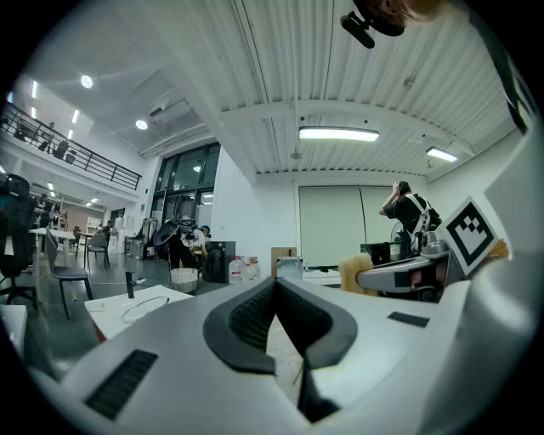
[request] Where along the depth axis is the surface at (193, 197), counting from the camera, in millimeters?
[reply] 3656 mm
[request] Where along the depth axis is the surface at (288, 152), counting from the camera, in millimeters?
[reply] 2233 mm
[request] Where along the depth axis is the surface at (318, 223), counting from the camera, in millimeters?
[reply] 2816 mm
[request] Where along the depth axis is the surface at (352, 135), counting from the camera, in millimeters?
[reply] 1365 mm
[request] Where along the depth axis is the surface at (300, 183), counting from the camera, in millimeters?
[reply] 2917 mm
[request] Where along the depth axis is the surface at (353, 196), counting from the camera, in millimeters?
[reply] 2819 mm
